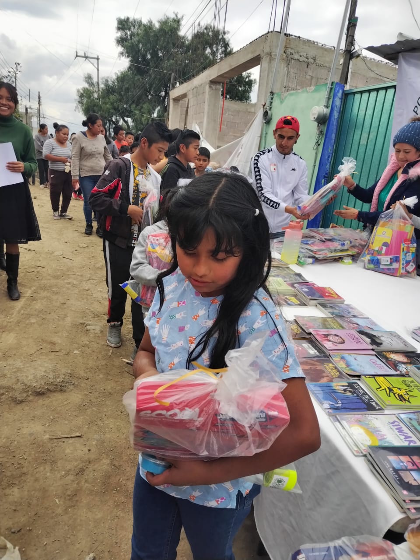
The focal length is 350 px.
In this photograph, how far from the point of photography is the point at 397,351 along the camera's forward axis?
1.53 metres

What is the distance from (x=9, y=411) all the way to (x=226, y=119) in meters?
11.3

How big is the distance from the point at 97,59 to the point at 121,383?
1420 inches

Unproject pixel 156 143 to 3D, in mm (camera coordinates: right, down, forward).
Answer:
(-377, -969, 2506)

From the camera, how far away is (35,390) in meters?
2.46

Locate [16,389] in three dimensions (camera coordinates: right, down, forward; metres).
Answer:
(-1.33, 0.75, 2.44)

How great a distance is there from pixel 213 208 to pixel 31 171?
10.3ft

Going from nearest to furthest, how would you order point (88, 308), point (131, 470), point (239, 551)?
point (239, 551), point (131, 470), point (88, 308)

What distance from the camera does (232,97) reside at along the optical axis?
2328 centimetres

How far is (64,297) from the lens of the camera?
13.0 ft

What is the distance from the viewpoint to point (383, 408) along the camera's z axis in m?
1.19

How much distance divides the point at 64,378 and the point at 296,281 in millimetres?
1828

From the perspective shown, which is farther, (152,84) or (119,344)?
(152,84)

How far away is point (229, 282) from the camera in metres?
0.87

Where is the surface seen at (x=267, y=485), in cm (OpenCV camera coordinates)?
(14, 49, 84)

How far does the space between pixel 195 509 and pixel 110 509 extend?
106 centimetres

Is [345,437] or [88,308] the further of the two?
[88,308]

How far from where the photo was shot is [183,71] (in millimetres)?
26062

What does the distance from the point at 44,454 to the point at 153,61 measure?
32.0 meters

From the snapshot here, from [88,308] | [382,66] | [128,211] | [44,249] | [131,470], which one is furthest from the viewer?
[382,66]

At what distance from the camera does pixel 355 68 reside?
930 centimetres

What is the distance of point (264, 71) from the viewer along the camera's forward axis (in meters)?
7.61

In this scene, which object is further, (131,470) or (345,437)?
(131,470)
